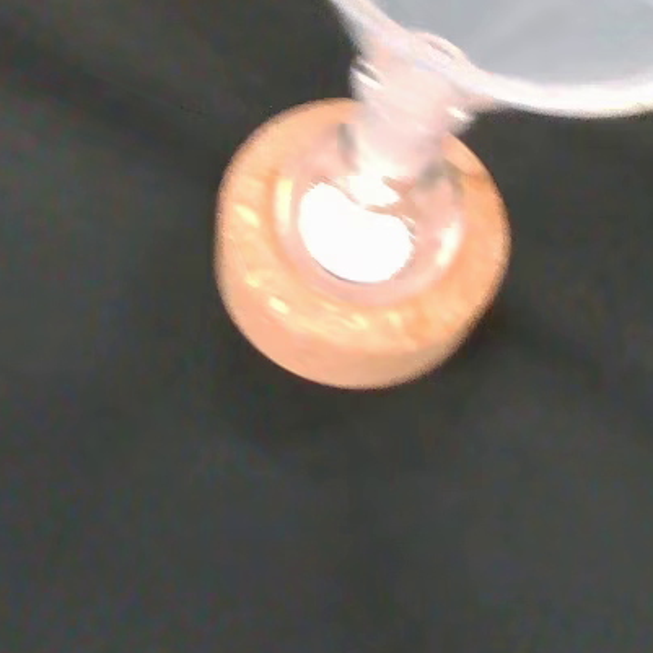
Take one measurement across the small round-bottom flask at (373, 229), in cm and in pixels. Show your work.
Physical size ≈ 8.2 cm
Endpoints: (235, 323), (478, 159)
Size in pixels = sqrt((478 - 235)^2 + (323 - 159)^2) = 293 px
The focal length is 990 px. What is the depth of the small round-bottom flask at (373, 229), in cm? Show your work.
Depth = focal length * physical size / size in pixels = 990 * 8.2 / 293 = 27.7 cm
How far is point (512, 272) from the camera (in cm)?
30.4
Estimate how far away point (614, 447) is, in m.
0.290
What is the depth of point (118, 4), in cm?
30.9
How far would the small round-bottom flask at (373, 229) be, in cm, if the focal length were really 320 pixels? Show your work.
Depth = focal length * physical size / size in pixels = 320 * 8.2 / 293 = 9.0 cm
